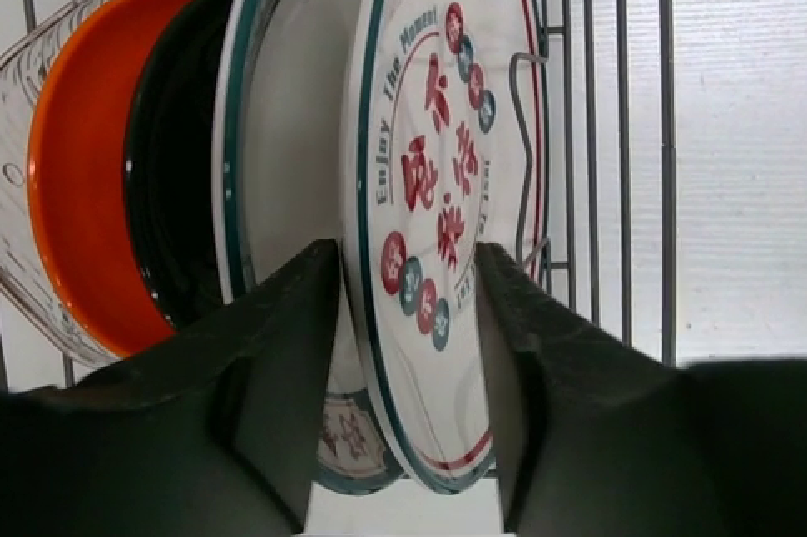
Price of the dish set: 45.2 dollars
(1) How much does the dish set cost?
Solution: The dish set costs 45.2 dollars.
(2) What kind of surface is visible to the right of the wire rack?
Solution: A pale, whitish surface
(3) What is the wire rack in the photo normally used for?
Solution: It is normally used to hold dishes upright while they dry or are stored.
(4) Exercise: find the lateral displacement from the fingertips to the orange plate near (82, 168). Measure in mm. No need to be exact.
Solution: Something like 104 millimeters to the left.
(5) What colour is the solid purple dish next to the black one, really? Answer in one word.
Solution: Orange
